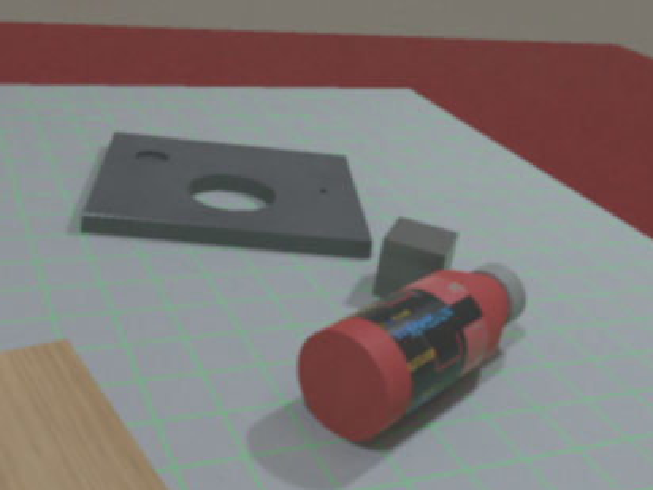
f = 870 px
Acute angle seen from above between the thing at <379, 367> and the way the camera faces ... 36°
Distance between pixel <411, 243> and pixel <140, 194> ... 16.1 centimetres
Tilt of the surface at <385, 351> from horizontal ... 32°
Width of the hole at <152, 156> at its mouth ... 2.1 centimetres
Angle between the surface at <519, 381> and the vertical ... 90°
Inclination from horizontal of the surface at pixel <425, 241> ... 1°
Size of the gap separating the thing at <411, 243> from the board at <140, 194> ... 1.3 centimetres
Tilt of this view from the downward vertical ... 64°
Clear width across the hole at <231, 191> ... 5.3 centimetres
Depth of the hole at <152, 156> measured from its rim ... 0.4 centimetres
